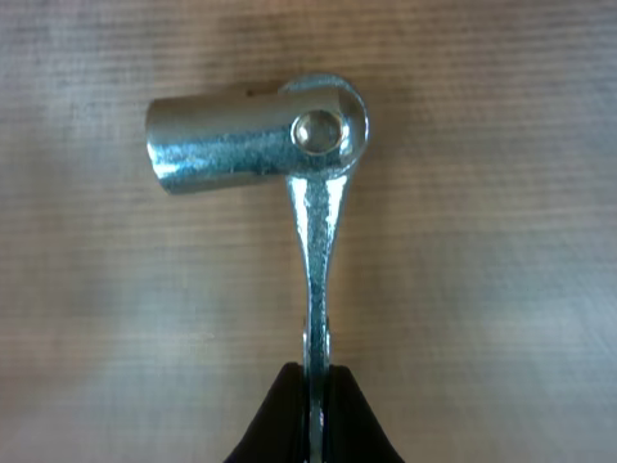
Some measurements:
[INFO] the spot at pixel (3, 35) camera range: 7.9 centimeters.
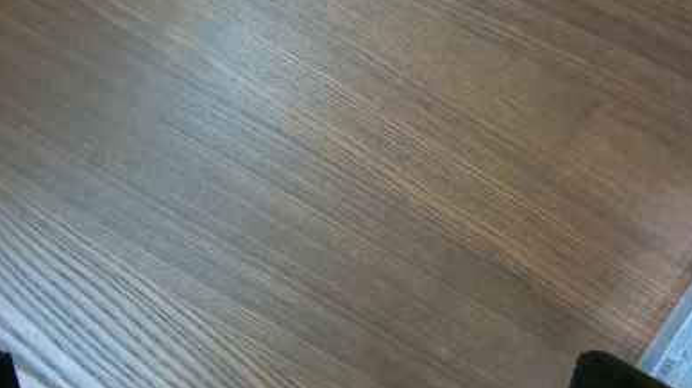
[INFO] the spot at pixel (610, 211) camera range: 32.7 centimeters.
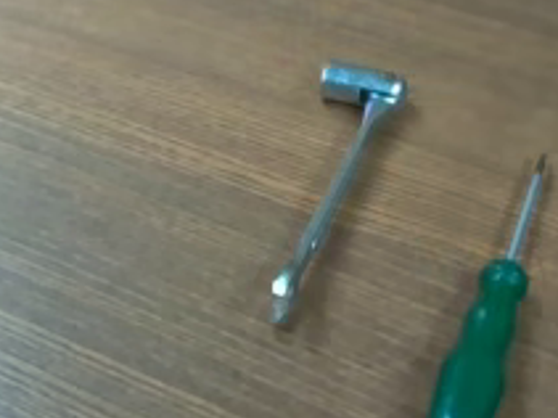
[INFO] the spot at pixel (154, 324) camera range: 27.8 centimeters.
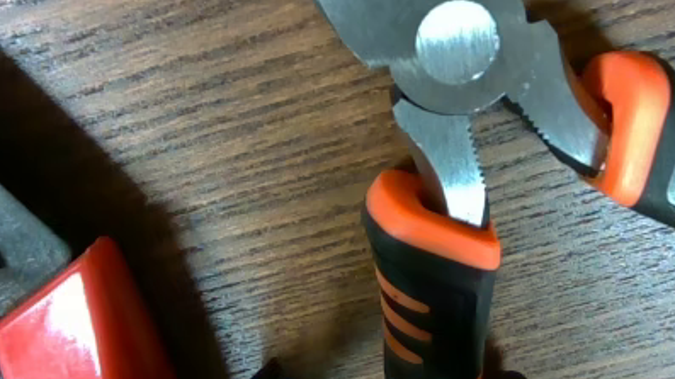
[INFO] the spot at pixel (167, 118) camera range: 7.8 centimeters.
